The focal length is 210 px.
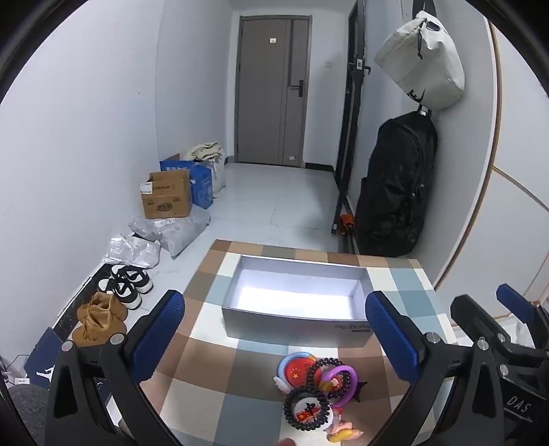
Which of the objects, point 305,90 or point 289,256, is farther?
point 305,90

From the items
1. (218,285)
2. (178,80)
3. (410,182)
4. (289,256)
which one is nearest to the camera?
(218,285)

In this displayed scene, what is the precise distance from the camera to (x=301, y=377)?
0.629ft

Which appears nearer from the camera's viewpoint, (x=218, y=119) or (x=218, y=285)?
(x=218, y=285)

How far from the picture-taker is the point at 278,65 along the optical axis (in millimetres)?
1805

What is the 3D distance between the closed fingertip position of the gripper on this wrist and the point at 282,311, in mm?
166

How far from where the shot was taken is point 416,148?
1.277ft

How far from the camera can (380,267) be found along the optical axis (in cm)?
36.7

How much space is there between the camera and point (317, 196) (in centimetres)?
171.8

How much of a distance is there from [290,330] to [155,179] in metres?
1.14

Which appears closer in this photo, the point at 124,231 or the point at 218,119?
the point at 124,231

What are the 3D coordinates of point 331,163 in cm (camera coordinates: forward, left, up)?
(236.4, -68.6, 84.5)

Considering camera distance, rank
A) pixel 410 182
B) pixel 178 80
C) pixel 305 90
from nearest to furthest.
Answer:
pixel 410 182
pixel 178 80
pixel 305 90

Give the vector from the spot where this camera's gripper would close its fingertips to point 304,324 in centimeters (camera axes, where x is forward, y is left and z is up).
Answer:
(7.7, -3.3, -6.1)

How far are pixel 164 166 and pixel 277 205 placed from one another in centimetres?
83.3

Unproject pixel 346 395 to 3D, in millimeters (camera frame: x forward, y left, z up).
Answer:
(168, -78, -173)

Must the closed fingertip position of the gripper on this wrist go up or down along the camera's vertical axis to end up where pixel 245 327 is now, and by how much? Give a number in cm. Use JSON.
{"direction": "down", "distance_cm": 7.1}

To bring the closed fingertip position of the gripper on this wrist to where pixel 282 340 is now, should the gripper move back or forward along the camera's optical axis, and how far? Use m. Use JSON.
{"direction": "forward", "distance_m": 0.099}

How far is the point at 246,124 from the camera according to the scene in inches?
88.10

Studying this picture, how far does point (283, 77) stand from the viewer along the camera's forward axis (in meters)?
1.88

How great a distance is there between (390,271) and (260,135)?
2.33m

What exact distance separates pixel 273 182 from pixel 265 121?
855mm

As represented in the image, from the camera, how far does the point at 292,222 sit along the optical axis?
1.33m

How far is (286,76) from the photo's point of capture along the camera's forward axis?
187.0 centimetres

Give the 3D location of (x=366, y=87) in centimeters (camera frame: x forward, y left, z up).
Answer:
(101.1, -59.1, 92.6)

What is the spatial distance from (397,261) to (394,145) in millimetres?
300

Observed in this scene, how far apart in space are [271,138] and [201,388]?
2487 mm
